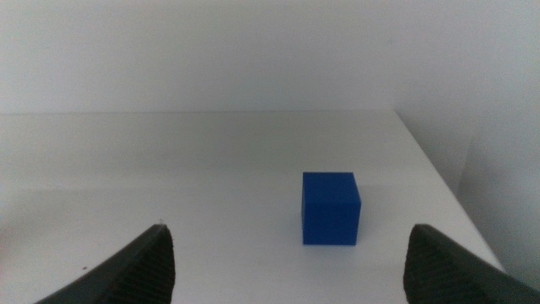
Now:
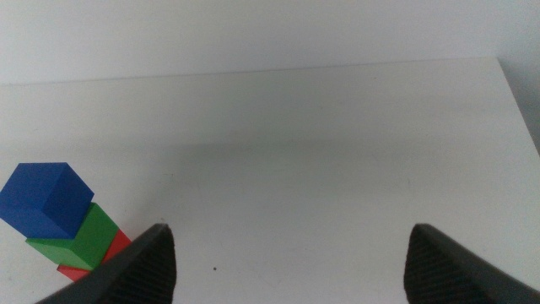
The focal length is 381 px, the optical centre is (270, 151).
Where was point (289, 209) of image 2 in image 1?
[184, 217]
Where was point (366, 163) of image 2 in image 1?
[271, 182]
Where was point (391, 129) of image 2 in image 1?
[296, 159]
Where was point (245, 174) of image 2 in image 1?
[139, 188]
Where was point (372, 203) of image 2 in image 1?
[275, 213]
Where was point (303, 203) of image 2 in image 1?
[200, 213]
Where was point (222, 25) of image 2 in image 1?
[138, 64]
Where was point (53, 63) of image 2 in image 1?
out of view
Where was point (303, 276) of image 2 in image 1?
[189, 278]
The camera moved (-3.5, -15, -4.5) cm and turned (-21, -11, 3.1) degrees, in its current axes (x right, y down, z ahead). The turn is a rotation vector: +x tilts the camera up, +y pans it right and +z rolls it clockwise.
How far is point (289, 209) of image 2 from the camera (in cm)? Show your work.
Same point in image 1: (184, 217)
Lens distortion: small
Corrected for the turn = (184, 217) rotated by (21, 11, -3.1) degrees = (259, 78)
Parallax in y = 78 - 209 = -131 px
Pixels from centre = 78 - 151 = -73 px
Depth = (focal length * move down - pixels from centre * move ahead) / parallax = (381 * (-15) - (-73) * (-4.5)) / (-131) = (-5715 - 328.5) / (-131) = -6043.5 / (-131) = 46.1 cm
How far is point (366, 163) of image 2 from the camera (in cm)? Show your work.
Same point in image 1: (271, 182)
Lens distortion: small
Corrected for the turn = (271, 182) rotated by (21, 11, -3.1) degrees = (345, 36)
Parallax in y = 36 - 163 = -127 px
Pixels from centre = 36 - 151 = -115 px
Depth = (focal length * move down - pixels from centre * move ahead) / parallax = (381 * (-15) - (-115) * (-4.5)) / (-127) = (-5715 - 517.5) / (-127) = -6232.5 / (-127) = 49.1 cm
